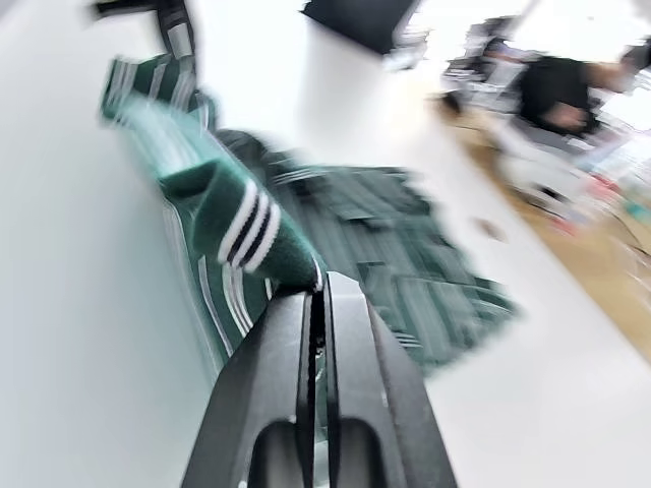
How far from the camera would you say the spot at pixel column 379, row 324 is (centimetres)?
6.9 cm
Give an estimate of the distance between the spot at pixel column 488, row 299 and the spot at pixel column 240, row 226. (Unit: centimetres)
29.3 cm
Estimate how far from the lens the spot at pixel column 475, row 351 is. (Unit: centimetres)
24.7 cm
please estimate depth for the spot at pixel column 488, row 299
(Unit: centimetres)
30.1 cm
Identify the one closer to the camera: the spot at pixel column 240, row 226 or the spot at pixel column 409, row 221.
The spot at pixel column 240, row 226
